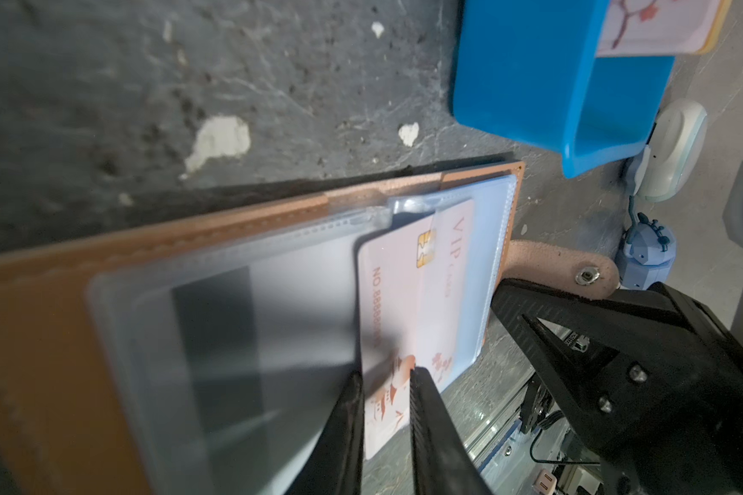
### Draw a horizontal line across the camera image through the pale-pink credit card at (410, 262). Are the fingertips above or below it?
In the camera image, the fingertips are below the pale-pink credit card at (410, 262).

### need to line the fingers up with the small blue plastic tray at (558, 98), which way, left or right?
That's right.

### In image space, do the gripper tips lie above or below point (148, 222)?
The gripper tips appear below point (148, 222) in the picture.

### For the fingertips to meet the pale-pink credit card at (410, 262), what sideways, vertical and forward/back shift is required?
It's 8 mm right, 35 mm up and 20 mm forward.

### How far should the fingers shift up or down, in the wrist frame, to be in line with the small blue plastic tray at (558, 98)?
Target offset 84 mm up.

